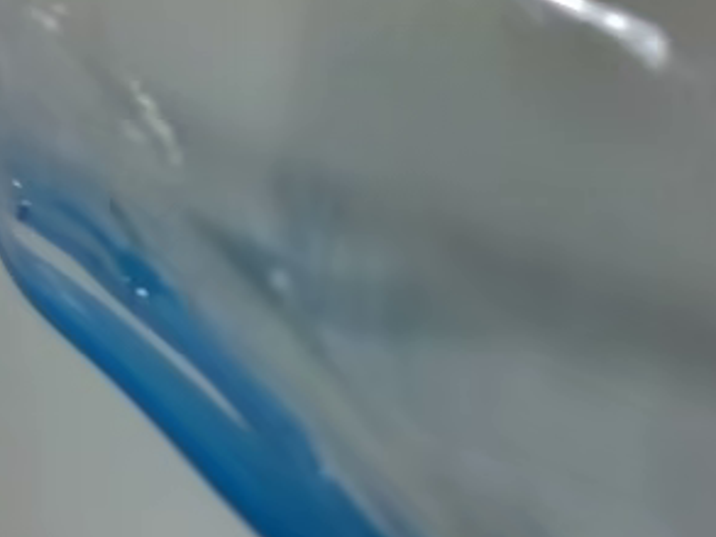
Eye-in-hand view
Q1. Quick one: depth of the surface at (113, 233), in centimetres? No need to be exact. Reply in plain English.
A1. The depth of the surface at (113, 233) is 24 centimetres.

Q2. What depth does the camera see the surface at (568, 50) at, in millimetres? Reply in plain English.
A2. The estimated depth of the surface at (568, 50) from the camera is 156 millimetres.

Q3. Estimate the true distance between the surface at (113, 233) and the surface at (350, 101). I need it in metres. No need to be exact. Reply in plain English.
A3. The distance of the surface at (113, 233) from the surface at (350, 101) is about 0.07 metres.

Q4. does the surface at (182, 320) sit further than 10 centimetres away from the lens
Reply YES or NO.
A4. YES

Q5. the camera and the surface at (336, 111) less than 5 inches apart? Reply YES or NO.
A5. NO

